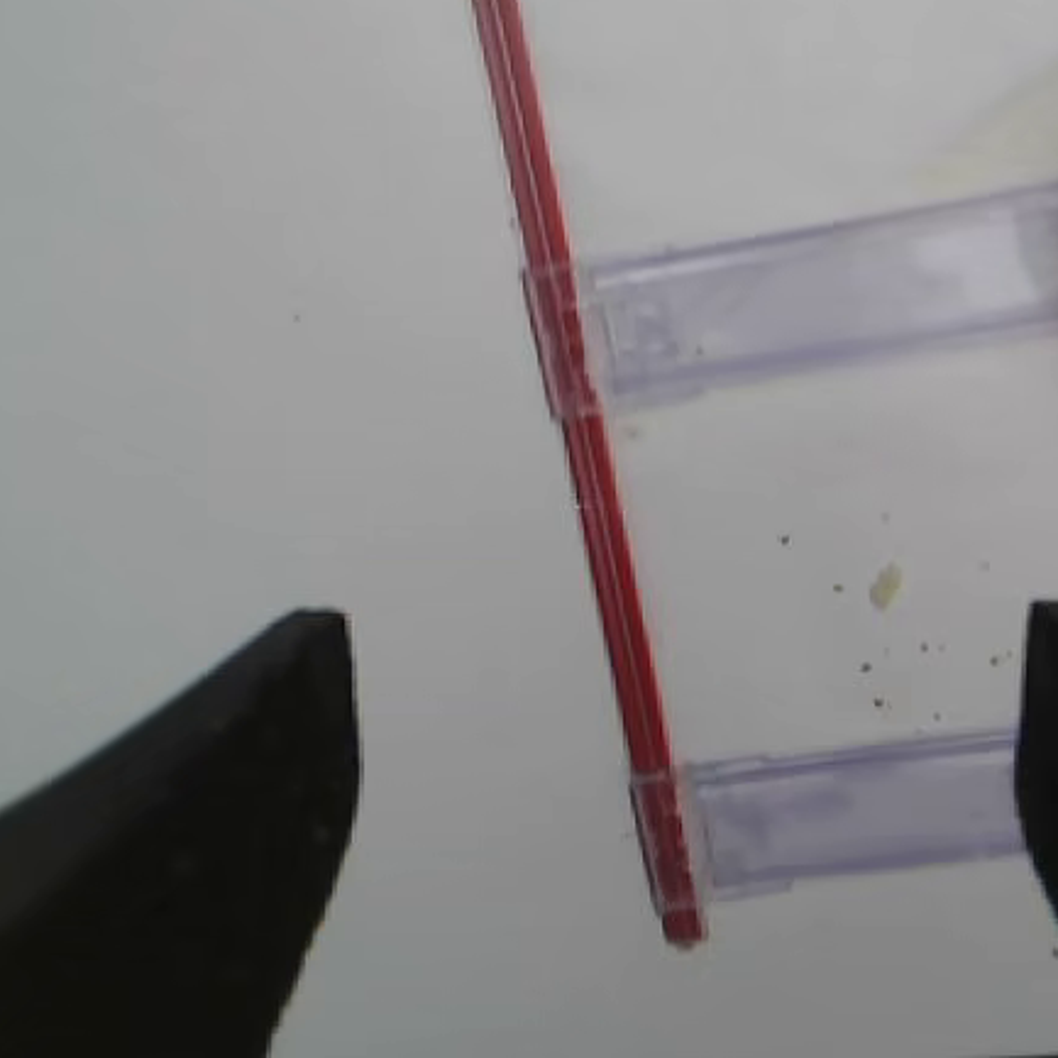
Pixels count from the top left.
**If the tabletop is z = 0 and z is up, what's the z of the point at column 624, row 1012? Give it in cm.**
0.0 centimetres

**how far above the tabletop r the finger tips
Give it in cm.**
17.6 centimetres

